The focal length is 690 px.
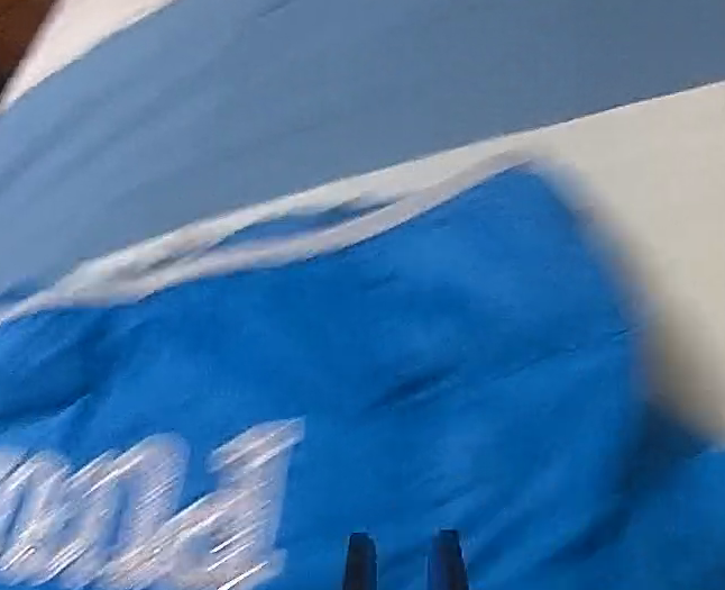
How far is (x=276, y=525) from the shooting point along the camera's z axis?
0.641 ft

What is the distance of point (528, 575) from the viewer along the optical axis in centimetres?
15.2

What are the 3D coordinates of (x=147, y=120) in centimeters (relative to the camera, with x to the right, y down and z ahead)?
(-15.5, -12.8, 47.1)

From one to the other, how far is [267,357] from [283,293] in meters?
0.024

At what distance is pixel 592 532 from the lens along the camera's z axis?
0.153 m

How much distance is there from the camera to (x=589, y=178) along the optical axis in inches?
10.86

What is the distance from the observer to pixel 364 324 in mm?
221

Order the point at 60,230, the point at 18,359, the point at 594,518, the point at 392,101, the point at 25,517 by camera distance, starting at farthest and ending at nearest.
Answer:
1. the point at 60,230
2. the point at 392,101
3. the point at 18,359
4. the point at 25,517
5. the point at 594,518

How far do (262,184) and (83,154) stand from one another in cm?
20.8

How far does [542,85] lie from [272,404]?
0.203 meters

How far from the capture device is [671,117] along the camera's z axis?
27.4 centimetres

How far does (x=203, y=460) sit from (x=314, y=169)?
182mm

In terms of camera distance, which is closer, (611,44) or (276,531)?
(276,531)

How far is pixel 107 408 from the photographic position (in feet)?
0.849

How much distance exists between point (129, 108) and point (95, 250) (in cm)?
14.2

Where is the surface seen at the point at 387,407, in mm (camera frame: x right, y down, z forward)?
(7, 33, 203)

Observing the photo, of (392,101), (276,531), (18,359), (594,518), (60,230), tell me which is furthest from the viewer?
(60,230)

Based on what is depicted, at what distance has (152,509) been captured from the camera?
220 mm

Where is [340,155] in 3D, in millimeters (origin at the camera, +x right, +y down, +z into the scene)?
(-12, -72, 352)

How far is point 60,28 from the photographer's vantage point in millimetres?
730

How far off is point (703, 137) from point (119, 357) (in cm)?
26.1

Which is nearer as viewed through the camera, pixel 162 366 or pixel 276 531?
pixel 276 531

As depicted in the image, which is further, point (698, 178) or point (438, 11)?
point (438, 11)
